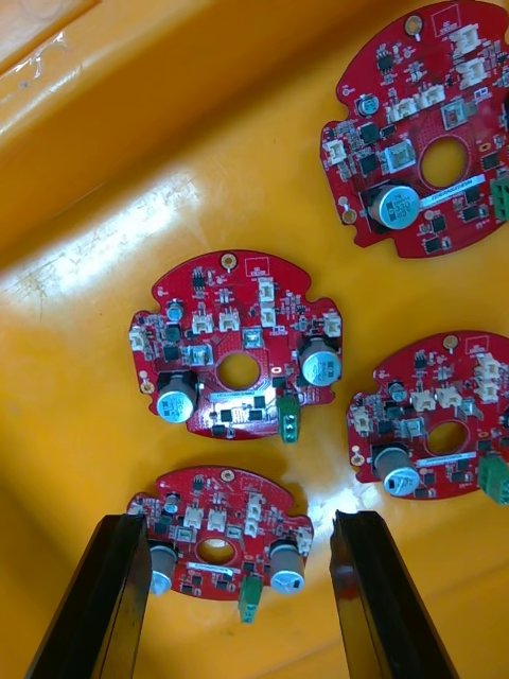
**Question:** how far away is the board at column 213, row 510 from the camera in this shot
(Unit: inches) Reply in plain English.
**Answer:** From where the picture was taken, the board at column 213, row 510 is about 7.7 in away.

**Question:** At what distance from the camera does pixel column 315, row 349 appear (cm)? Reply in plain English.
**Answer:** Along the camera's viewing axis, pixel column 315, row 349 is 16.7 cm out.

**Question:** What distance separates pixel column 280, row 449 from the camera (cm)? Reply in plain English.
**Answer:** Pixel column 280, row 449 lies at roughly 20.4 cm from the camera.

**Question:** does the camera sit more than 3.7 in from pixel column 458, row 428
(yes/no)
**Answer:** yes

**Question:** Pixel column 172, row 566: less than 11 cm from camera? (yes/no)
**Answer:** no

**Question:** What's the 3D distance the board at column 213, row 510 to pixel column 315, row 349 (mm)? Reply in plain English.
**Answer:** The distance of the board at column 213, row 510 from pixel column 315, row 349 is about 94 mm.

